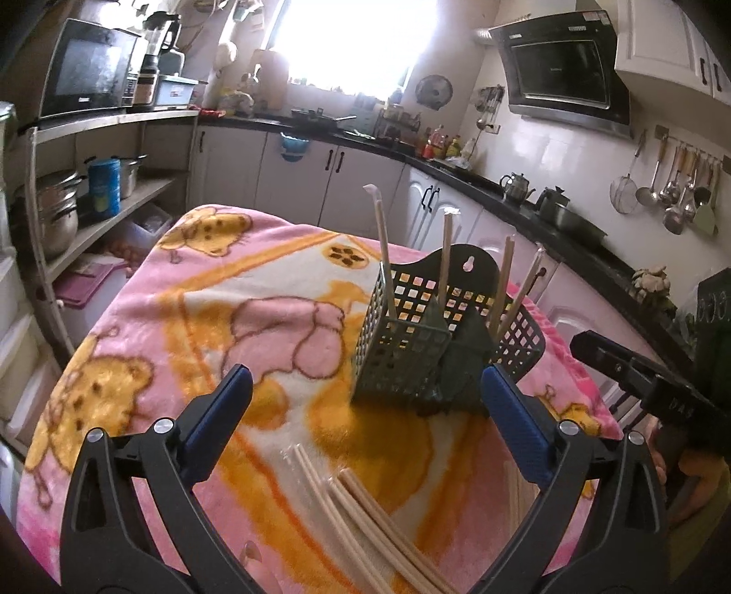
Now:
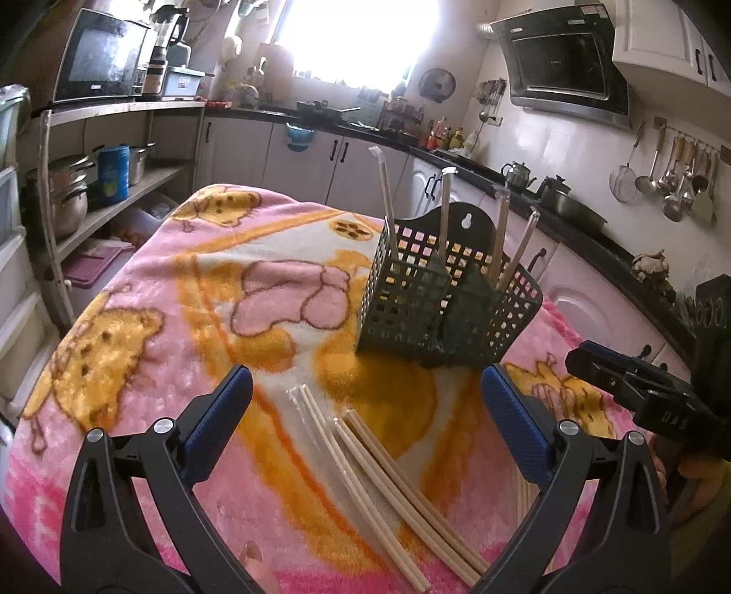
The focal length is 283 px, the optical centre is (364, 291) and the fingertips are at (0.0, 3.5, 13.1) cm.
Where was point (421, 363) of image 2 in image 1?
[418, 412]
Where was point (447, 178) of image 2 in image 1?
[449, 219]
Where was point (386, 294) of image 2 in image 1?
[382, 350]
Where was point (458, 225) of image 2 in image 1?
[459, 269]
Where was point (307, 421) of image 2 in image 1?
[302, 482]
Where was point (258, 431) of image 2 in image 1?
[254, 492]
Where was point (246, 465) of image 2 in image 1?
[244, 525]
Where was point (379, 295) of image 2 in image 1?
[375, 351]
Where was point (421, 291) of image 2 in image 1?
[418, 347]
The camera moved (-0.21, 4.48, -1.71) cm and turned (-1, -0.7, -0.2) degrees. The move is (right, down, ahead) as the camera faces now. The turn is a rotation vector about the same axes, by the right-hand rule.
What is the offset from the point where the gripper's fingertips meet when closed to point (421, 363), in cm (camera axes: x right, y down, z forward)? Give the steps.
Same point in image 1: (418, 412)
Lens distortion: too large to triangulate
Estimated depth ≈ 29.5 cm
Right of the camera ≈ 6.2 cm
Down from the camera ≈ 7.8 cm
Offset = (right, down, depth) - fingertips = (6.2, 7.8, 29.5) - (0.0, 3.5, 13.1) = (6.2, 4.3, 16.4) cm
If I closed now, would that point be between the fingertips? no
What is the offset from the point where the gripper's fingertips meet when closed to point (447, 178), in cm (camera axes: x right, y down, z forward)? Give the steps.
Same point in image 1: (449, 219)
Lens distortion: too large to triangulate
Estimated depth ≈ 26.6 cm
Right of the camera ≈ 8.6 cm
Down from the camera ≈ -11.6 cm
Offset = (right, down, depth) - fingertips = (8.6, -11.6, 26.6) - (0.0, 3.5, 13.1) = (8.6, -15.1, 13.5) cm
If I closed now, would that point be between the fingertips? no
